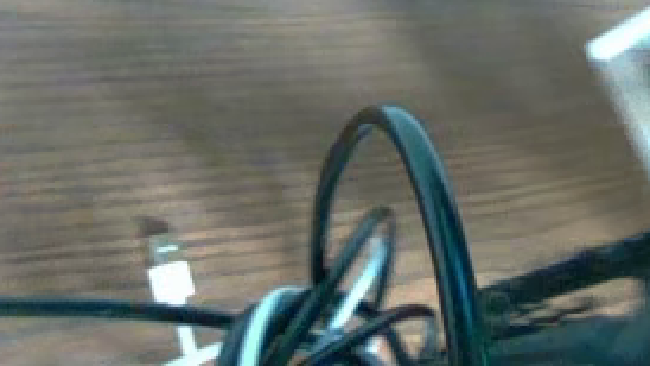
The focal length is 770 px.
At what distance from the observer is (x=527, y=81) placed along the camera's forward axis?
1.356 feet

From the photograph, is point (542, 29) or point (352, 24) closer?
point (352, 24)

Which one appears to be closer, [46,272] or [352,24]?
[46,272]

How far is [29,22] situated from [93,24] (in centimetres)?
2.4

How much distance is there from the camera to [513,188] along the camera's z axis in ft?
1.275

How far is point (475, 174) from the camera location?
384 mm

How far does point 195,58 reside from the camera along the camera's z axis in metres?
0.357

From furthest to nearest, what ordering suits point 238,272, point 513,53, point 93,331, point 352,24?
point 513,53 → point 352,24 → point 238,272 → point 93,331

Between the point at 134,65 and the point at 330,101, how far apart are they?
3.41 inches

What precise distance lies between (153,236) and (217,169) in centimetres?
3.9

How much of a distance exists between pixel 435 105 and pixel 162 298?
0.526ft

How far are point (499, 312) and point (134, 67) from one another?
19.4cm

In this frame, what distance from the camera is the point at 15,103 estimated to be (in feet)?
1.074

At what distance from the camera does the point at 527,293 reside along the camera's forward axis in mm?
234

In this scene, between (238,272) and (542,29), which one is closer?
(238,272)

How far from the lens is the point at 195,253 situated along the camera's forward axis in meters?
0.330

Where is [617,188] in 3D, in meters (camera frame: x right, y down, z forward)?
(0.164, 0.003, 0.411)

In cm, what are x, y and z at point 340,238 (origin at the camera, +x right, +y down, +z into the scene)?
(0.8, 2.5, 35.3)

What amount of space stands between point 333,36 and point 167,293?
0.145 meters

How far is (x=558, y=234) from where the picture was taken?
38.9 cm

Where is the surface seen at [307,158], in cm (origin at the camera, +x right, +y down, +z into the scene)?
(-0.6, -1.1, 35.9)

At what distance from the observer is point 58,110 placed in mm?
331

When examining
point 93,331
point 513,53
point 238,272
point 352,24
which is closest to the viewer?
point 93,331
